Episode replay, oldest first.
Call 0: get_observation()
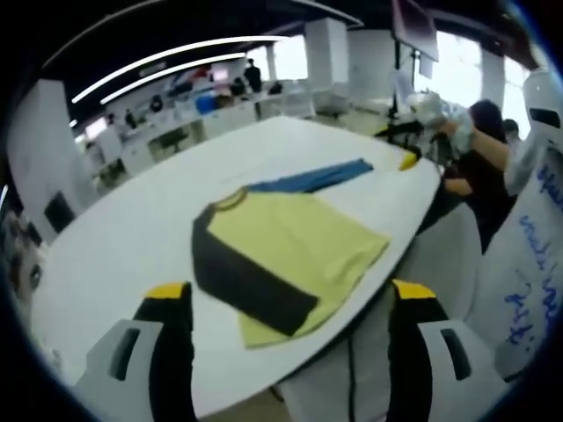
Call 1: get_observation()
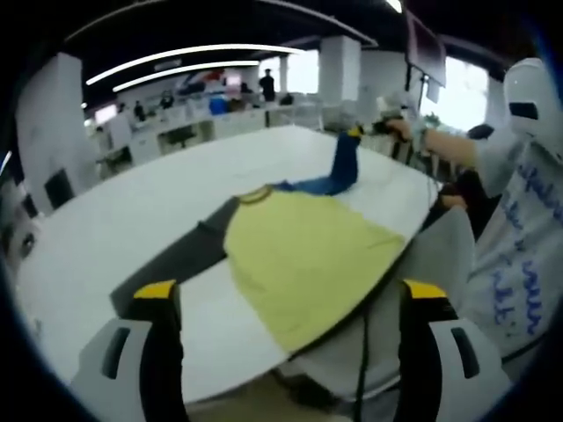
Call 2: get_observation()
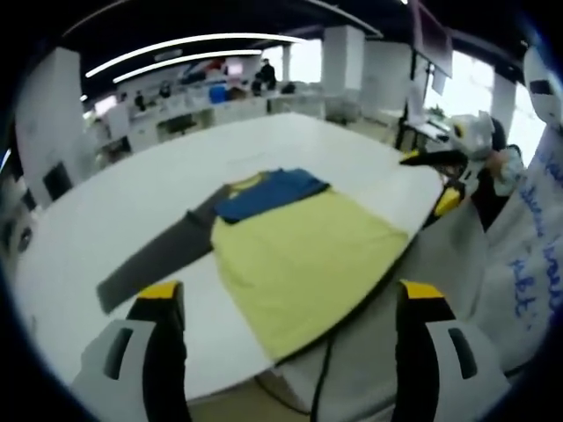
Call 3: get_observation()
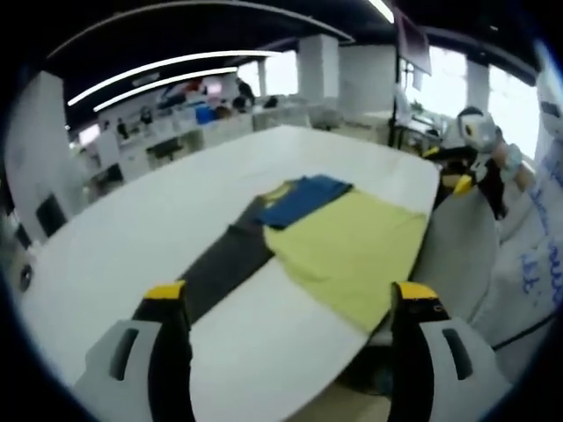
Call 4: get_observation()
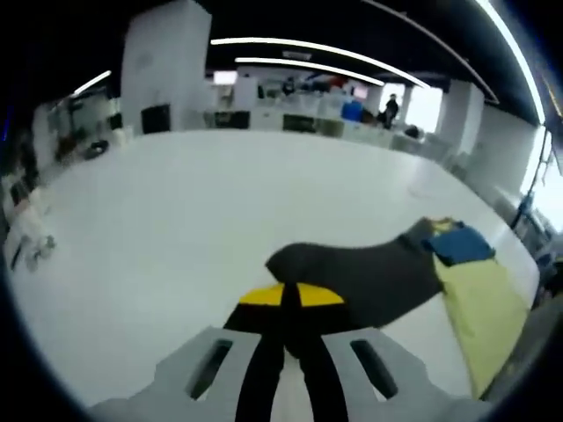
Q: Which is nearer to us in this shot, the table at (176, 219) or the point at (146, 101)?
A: the table at (176, 219)
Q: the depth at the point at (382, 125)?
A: 224 cm
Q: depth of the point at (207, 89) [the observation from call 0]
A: 493 cm
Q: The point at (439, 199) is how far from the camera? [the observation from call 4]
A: 52 cm
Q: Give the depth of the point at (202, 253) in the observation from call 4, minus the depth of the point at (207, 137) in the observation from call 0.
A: -194 cm
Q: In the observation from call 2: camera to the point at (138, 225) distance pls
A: 38 cm
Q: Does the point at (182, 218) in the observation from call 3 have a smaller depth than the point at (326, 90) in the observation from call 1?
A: yes
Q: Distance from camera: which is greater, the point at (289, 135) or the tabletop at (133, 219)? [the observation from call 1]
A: the point at (289, 135)
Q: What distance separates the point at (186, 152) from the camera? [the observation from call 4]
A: 58 cm
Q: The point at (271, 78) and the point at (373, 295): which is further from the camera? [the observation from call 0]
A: the point at (271, 78)
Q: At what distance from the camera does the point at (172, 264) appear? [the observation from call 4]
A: 22 cm
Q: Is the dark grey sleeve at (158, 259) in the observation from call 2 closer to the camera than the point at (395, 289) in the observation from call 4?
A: no
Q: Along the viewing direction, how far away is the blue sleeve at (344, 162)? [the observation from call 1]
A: 58 cm
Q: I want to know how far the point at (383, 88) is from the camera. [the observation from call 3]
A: 364 cm
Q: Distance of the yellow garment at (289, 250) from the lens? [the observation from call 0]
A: 39 cm
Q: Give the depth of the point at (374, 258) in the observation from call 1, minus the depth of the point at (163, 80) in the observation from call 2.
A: -373 cm
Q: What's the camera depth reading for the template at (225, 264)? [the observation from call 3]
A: 35 cm
